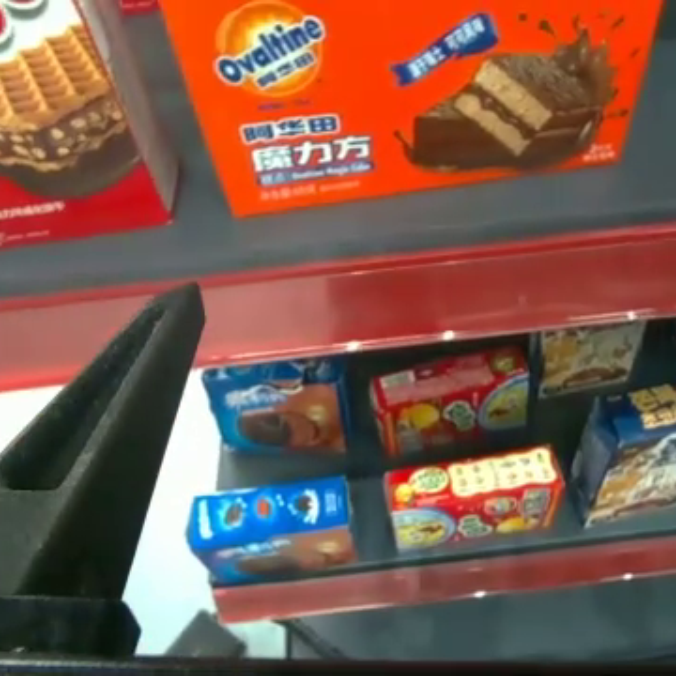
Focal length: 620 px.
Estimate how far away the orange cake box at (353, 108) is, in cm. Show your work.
Real size ≈ 17.4 cm
Edge pixels: (196, 108), (631, 108)
Apparent size = 631 - 196 = 435 px
Distance = focal length × real size / apparent size = 620 × 17.4 / 435 = 24.8 cm
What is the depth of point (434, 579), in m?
0.580
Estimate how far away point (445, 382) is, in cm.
59.3
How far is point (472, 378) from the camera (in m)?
0.594
